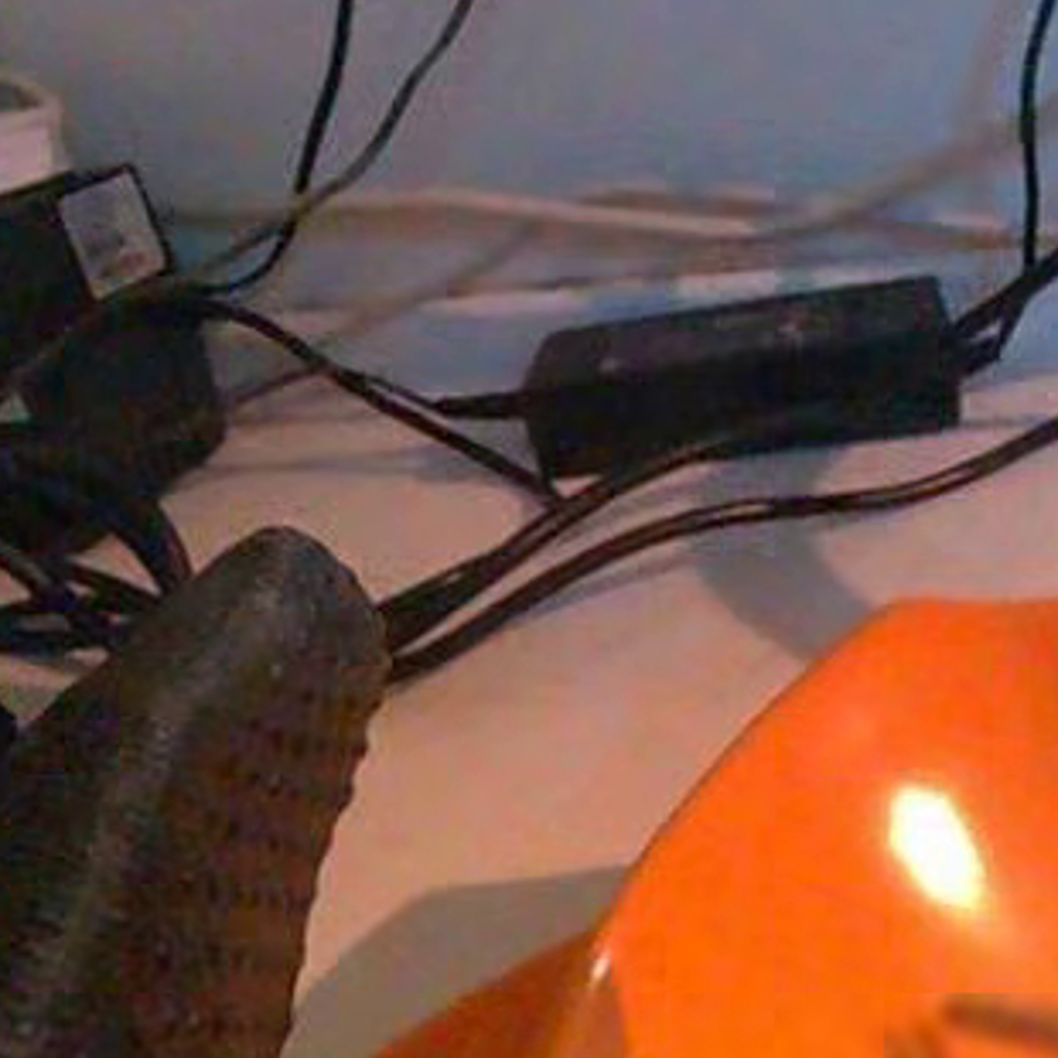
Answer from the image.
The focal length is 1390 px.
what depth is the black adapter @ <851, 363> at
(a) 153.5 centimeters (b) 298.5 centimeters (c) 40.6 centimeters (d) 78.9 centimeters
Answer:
c
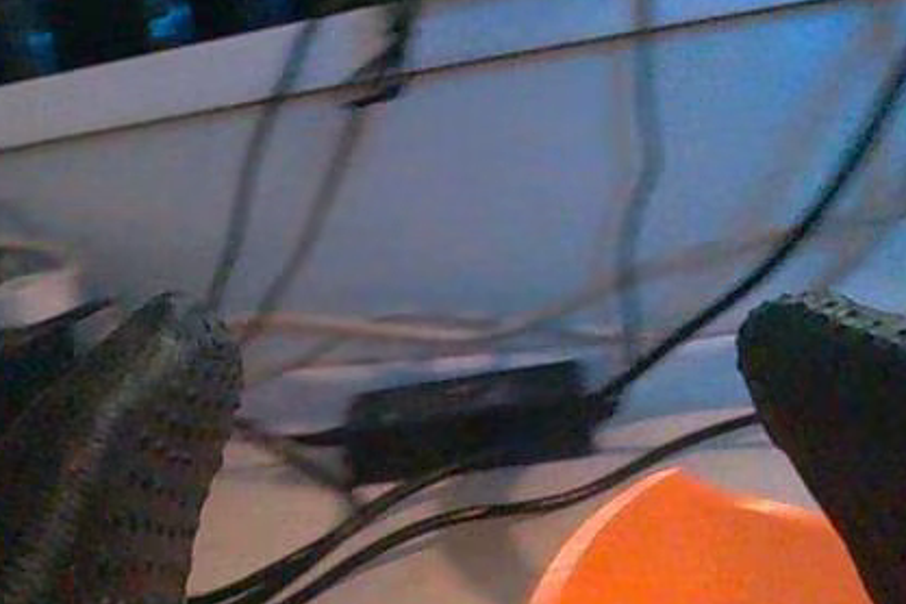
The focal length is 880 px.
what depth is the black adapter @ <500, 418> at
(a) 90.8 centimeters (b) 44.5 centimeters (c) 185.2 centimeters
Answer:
b
